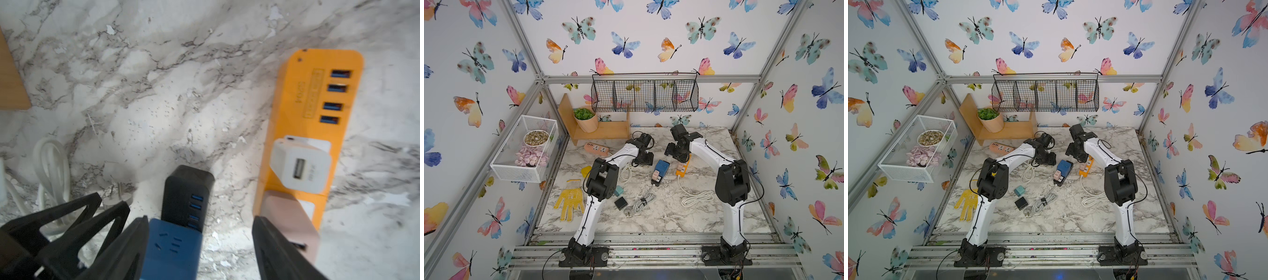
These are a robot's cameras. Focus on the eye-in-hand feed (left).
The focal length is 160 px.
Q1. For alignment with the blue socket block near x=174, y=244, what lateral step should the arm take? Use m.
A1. Something like 0.02 m left.

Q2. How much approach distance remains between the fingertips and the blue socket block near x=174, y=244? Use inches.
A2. Estimated 1 in.

